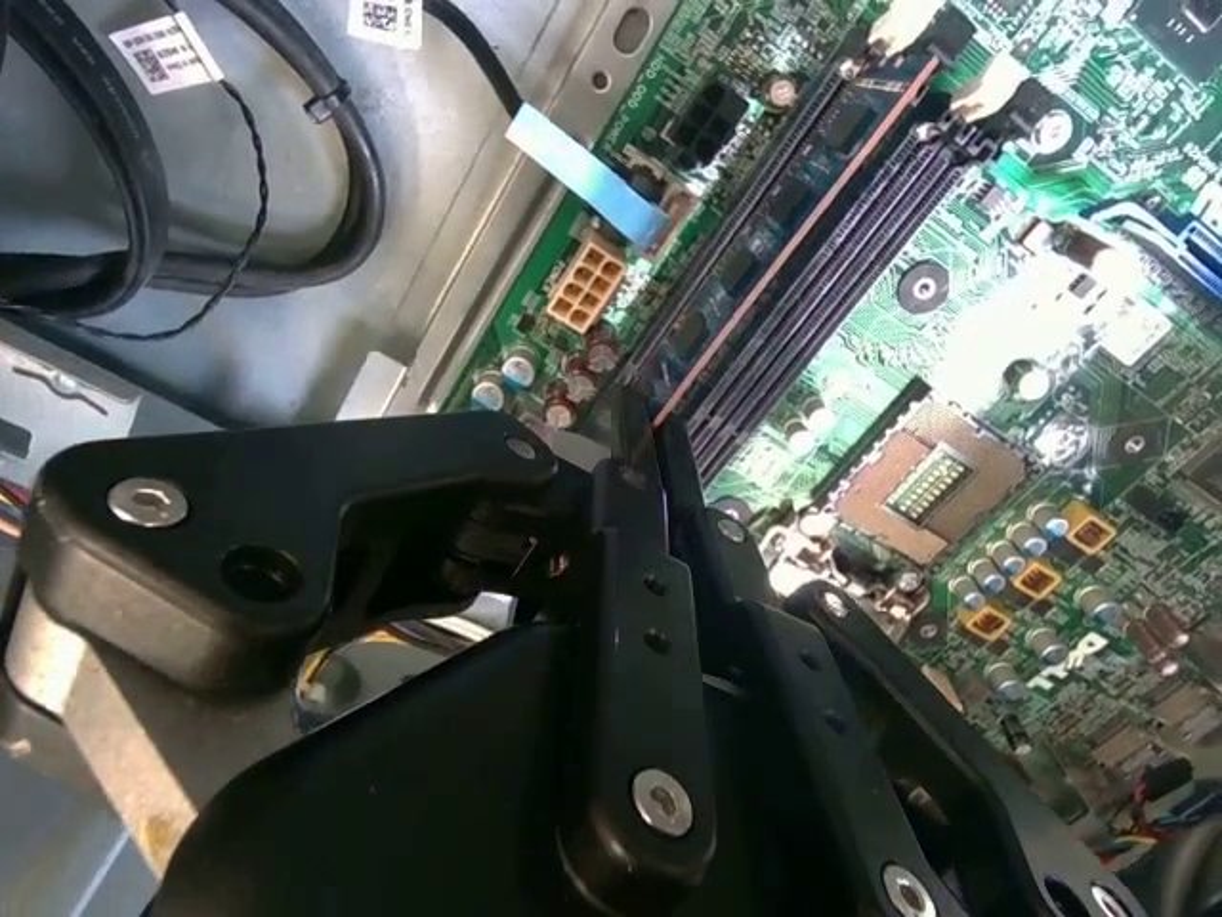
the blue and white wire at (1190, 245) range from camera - 6 inches
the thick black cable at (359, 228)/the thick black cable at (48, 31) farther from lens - the thick black cable at (359, 228)
